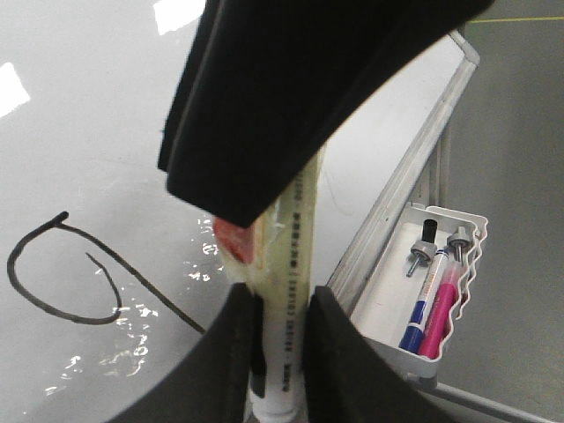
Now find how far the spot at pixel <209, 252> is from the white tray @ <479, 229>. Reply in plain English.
The estimated distance from the spot at pixel <209, 252> to the white tray @ <479, 229> is 42.6 cm.
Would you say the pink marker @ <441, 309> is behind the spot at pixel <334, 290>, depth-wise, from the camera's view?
Yep.
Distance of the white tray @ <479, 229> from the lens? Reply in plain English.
The white tray @ <479, 229> lies at roughly 54.3 cm from the camera.
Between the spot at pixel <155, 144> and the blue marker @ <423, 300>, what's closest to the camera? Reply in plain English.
Of the spot at pixel <155, 144> and the blue marker @ <423, 300>, the lower depth value goes to the spot at pixel <155, 144>.
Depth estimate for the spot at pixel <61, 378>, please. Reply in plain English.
In this image, the depth of the spot at pixel <61, 378> is roughly 16.8 cm.
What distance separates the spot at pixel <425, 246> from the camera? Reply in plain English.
The distance from the camera to the spot at pixel <425, 246> is 48.5 cm.
